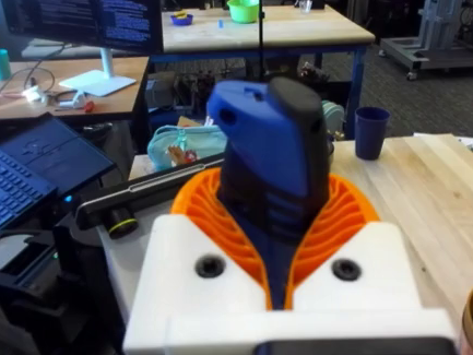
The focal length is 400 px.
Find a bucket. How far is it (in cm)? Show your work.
Pixel: (243, 4)
Opposite edges: (229, 9), (258, 9)
Apparent size = 258 - 229 = 29 px
Physical size ≈ 17.5 cm
Depth = focal length × physical size / apparent size = 400 × 17.5 / 29 = 241.4 cm
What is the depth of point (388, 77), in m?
3.991
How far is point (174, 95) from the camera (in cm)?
296.2
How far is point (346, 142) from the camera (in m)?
0.987
